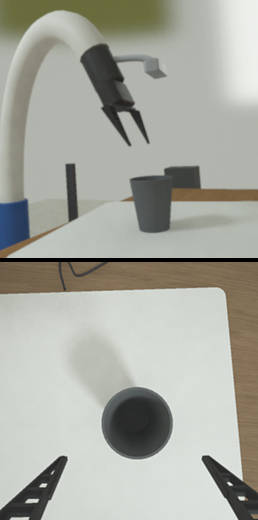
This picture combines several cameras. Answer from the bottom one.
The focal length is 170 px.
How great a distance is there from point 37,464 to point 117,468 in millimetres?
130

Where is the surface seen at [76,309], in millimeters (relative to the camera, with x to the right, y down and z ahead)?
(-92, -142, 297)

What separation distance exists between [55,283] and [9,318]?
10.1 centimetres

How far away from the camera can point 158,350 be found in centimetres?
29.6

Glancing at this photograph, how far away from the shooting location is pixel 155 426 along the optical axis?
0.240 m

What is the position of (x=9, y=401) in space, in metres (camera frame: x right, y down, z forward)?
(-0.201, 0.018, 0.283)

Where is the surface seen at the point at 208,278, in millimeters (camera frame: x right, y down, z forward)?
(144, -203, 309)

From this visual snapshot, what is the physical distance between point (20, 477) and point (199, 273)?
0.469 metres

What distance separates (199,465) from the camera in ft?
0.930

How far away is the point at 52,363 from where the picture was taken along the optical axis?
28.9 cm

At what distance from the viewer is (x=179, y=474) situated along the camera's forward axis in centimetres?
28.1

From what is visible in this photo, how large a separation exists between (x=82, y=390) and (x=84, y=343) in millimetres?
82

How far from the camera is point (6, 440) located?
27.8 cm

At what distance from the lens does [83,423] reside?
0.283 metres

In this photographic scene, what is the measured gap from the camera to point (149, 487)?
0.279 metres

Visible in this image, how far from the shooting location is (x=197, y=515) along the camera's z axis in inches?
10.92

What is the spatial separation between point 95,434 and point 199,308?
11.25 inches
